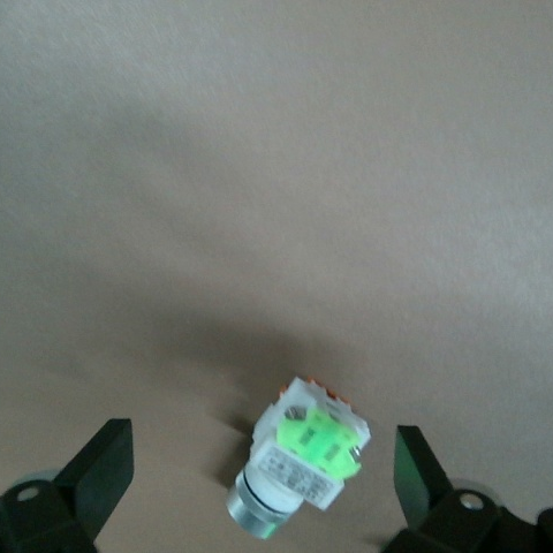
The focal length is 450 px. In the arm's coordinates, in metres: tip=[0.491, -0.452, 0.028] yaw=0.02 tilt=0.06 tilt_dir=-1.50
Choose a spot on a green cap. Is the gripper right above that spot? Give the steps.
Green cap: at (301, 455)
Where the gripper would land: (265, 442)
Error right in the picture: about 0.014 m
Error up in the picture: about -0.005 m
Picture right, in the arm's axes = (cos(yaw), sin(yaw)) = (cos(0.02), sin(0.02)) = (1.000, 0.020)
Picture up, in the arm's axes = (-sin(yaw), cos(yaw)) = (-0.020, 1.000)
Move = error right * picture right + error up * picture up = 0.014 * (1.000, 0.020) + (-0.005) * (-0.020, 1.000) = (0.014, -0.005) m
Target = tip + move = (0.491, -0.452) + (0.014, -0.005) = (0.505, -0.457) m
Distance to move = sqrt(0.014^2 + (-0.005)^2) = 0.015 m
Lined up (within 0.02 m)? 0.015 < 0.02, so yes
